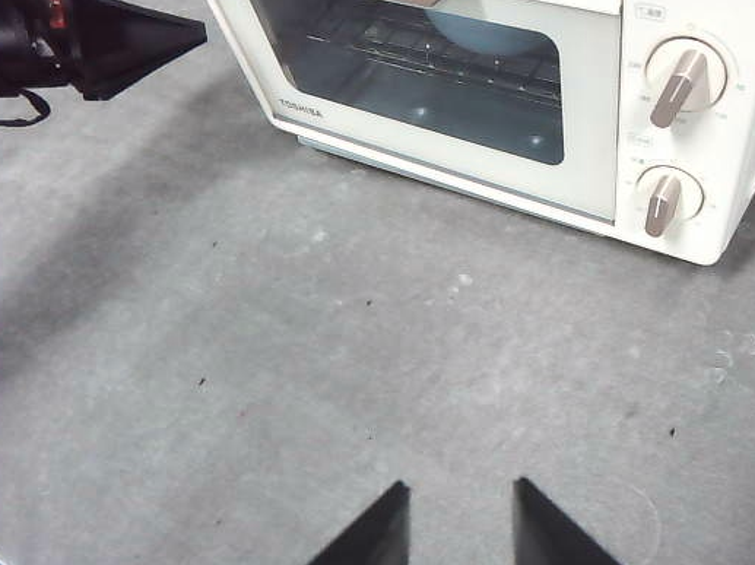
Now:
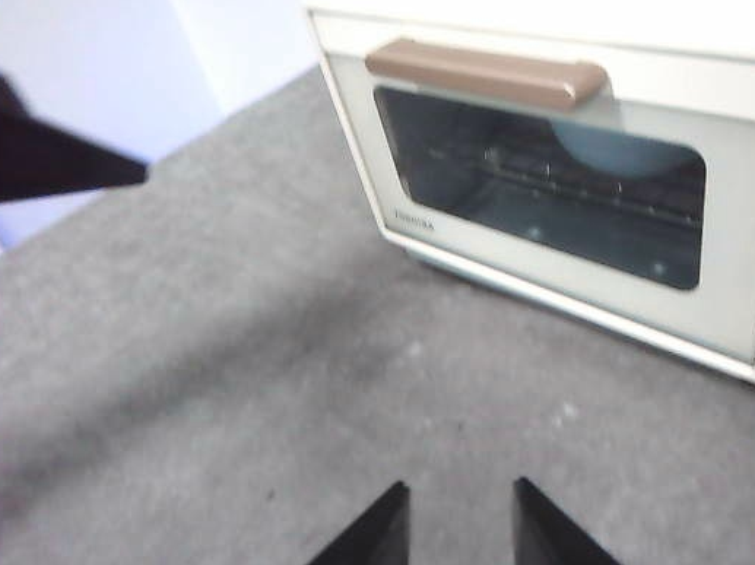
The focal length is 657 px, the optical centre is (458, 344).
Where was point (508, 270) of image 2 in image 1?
[399, 153]
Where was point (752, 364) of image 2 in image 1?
[613, 223]
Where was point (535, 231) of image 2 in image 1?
[421, 111]
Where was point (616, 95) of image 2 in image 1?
out of view
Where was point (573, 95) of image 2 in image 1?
out of view
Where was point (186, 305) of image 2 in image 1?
[81, 210]
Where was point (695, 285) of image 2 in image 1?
[562, 159]
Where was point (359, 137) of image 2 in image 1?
[236, 25]
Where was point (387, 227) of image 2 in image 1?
[275, 115]
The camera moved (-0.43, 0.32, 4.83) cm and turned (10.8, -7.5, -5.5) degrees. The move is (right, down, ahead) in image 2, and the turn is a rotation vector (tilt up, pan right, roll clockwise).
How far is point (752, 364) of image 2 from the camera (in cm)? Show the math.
Same point in image 1: (613, 223)
Lens distortion: small
Without the rotation = (613, 223) rotated by (-10.8, 7.5, 5.5) degrees = (710, 366)
Disparity in x = 710 − 752 = -42 px
Pixels from centre = 710 − 458 = 252 px
Depth = (focal length × move right − pixels from centre × move ahead) ÷ disparity = (657 × (-0.43) − 252 × 4.83) ÷ (-42) = (-282.51 − 1217.16) ÷ (-42) = -1499.67 ÷ (-42) = 35.7 cm
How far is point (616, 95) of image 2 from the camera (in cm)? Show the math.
Same point in image 1: out of view, so can't triangulate
Estimated depth ≈ 29.7 cm
